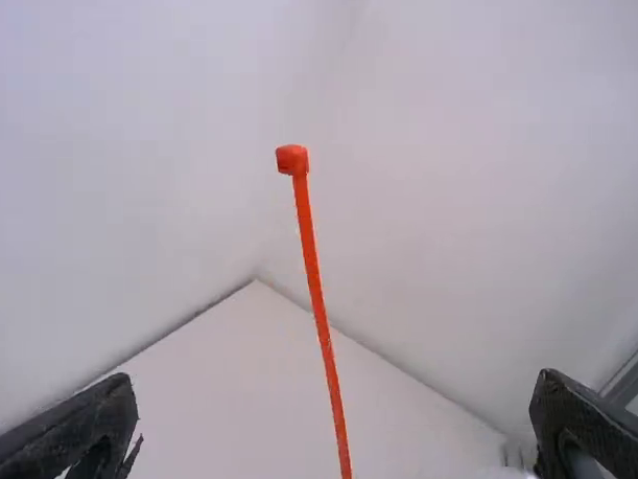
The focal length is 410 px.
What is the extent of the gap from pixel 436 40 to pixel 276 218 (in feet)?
1.677

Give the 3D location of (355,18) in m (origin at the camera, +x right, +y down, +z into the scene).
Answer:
(0.075, -0.451, 0.831)

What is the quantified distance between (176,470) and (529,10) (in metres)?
0.918

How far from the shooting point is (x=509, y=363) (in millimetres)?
855

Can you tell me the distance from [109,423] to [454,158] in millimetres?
814

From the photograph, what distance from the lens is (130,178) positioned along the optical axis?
506 millimetres

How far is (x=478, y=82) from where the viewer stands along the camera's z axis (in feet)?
2.496

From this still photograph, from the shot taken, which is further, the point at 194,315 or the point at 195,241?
the point at 194,315

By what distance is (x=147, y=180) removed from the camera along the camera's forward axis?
1.749 ft

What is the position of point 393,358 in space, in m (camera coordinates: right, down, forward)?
(0.176, 0.282, 0.960)

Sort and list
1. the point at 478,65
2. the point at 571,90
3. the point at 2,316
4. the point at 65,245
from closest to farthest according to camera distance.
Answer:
the point at 2,316
the point at 65,245
the point at 571,90
the point at 478,65

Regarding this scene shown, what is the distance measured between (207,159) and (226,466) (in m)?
0.446

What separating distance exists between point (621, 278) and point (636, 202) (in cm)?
14.4

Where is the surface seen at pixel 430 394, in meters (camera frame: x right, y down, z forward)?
(0.256, 0.355, 0.918)

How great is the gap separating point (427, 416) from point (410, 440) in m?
0.101

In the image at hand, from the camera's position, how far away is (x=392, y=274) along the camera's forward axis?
916 mm

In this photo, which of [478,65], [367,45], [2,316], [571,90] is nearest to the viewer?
[2,316]

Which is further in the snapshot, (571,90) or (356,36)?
(356,36)

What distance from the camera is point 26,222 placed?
1.322 feet

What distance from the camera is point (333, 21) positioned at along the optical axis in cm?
76.4

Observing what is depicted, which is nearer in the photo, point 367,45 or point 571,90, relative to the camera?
point 571,90

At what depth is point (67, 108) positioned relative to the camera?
0.391m

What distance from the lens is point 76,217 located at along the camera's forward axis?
0.459 metres
